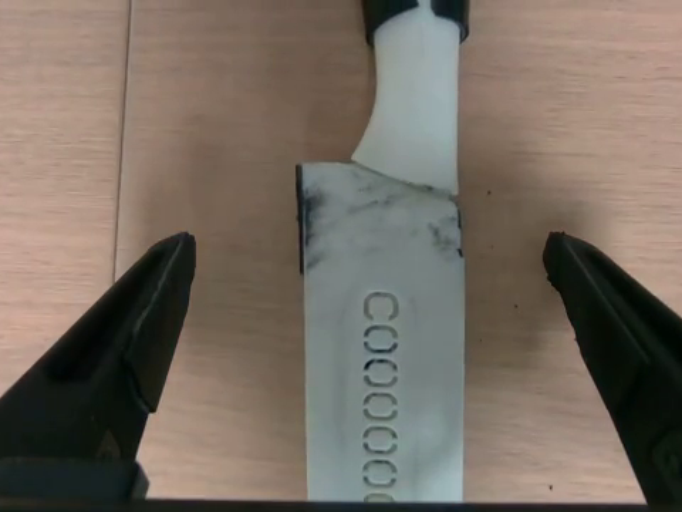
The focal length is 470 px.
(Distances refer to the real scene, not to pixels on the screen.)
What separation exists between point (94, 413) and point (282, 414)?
3.55 inches

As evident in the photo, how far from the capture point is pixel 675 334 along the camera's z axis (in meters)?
0.088

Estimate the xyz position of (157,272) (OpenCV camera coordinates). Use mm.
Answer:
(-42, 4, 107)

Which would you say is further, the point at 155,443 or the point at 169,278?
the point at 155,443

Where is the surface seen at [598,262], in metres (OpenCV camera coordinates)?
(0.062, 0.001, 0.111)

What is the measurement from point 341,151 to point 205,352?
8.2 centimetres

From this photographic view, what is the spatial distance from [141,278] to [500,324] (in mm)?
107

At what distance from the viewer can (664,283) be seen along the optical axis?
15.0 cm

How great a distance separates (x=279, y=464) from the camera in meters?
0.160

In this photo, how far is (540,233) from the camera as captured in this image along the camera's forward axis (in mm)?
151

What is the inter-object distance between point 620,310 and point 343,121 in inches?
3.79

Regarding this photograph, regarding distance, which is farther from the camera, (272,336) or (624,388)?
(272,336)

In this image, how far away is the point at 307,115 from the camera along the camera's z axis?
151 mm

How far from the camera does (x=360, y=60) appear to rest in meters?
0.149

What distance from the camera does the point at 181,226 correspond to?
6.18 inches

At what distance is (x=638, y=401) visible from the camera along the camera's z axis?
8.9 centimetres
